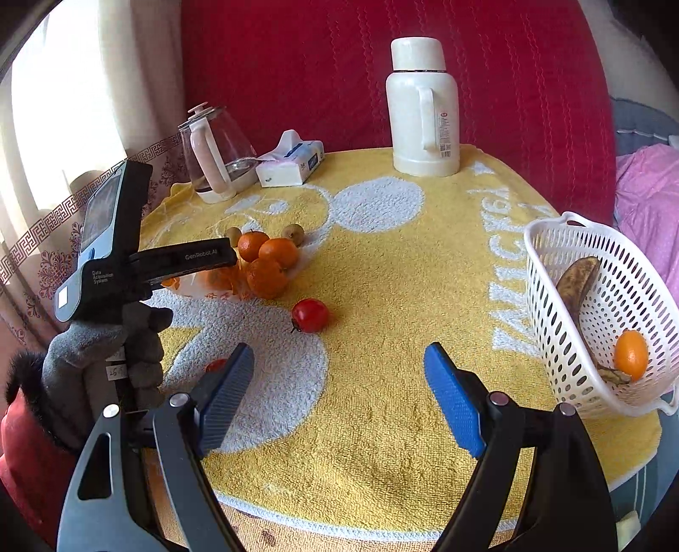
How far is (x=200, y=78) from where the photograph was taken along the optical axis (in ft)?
2.343

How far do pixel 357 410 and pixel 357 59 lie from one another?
91.4 centimetres

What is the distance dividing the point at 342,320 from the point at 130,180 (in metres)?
0.204

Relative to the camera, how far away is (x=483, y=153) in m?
0.434

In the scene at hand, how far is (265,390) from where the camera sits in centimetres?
17.9

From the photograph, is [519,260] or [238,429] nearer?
[238,429]

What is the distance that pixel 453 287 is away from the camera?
218 millimetres

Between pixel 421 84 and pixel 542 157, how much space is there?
65.4 centimetres

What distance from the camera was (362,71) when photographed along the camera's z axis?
0.636m

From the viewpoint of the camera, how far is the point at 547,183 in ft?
2.057

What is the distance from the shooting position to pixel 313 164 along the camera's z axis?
18.31 inches

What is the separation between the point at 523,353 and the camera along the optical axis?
6.11 inches

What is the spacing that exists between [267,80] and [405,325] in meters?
0.930

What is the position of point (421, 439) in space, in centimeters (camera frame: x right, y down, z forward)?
(5.3, 10.0, 13.4)

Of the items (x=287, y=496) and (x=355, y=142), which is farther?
(x=355, y=142)

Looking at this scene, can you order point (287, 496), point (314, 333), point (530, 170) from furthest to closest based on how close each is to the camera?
point (530, 170) > point (314, 333) > point (287, 496)

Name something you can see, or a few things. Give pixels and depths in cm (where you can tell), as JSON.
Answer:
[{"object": "white basket", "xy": [548, 272]}, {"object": "browned banana", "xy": [577, 285]}, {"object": "orange", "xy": [631, 355]}, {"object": "red tomato", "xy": [310, 315], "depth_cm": 20.1}]

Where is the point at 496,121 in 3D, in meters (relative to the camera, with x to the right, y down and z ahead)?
(0.512, -0.503, 0.607)
